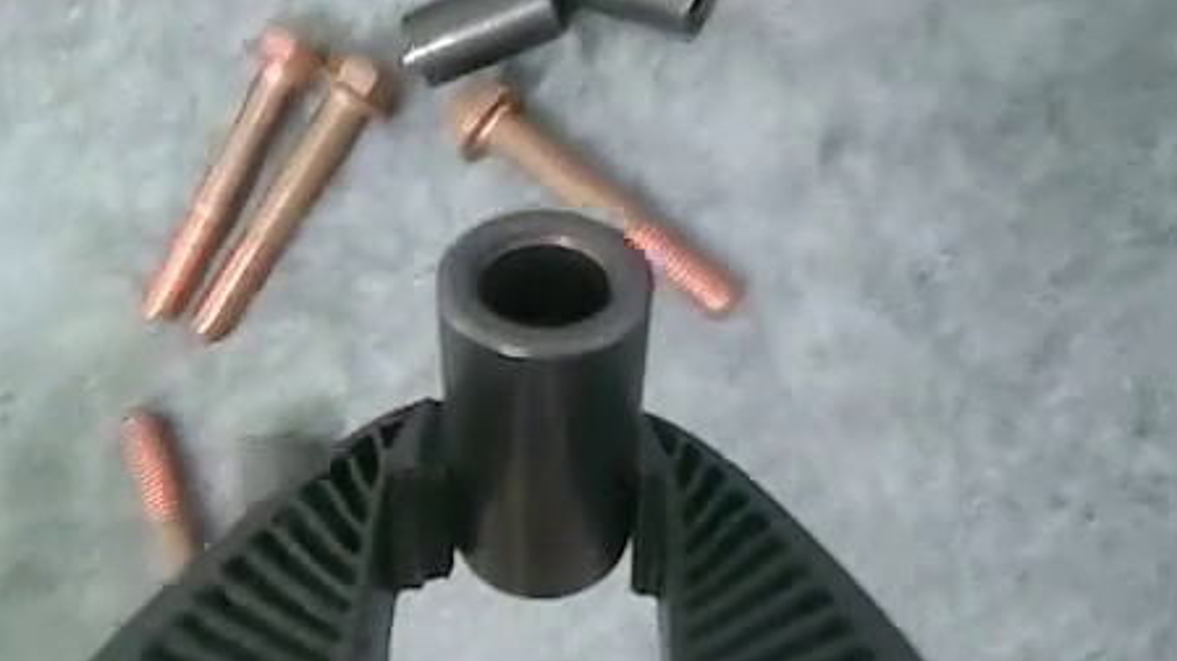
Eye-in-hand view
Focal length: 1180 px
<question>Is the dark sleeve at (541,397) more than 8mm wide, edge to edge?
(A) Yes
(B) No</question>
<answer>A</answer>
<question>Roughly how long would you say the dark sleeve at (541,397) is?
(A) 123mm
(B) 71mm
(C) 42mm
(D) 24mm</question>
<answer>C</answer>
